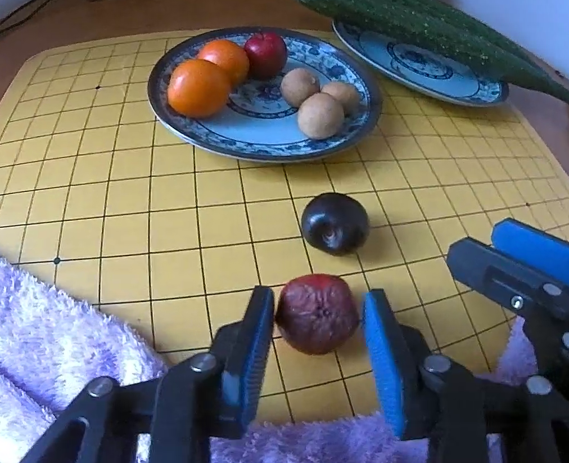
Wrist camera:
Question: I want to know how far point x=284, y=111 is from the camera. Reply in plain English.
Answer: Maybe 0.202 metres.

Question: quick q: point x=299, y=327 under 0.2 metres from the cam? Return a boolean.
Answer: True

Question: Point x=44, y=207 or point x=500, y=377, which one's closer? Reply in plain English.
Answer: Point x=500, y=377.

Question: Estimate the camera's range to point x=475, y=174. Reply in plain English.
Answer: Roughly 0.204 metres from the viewpoint.

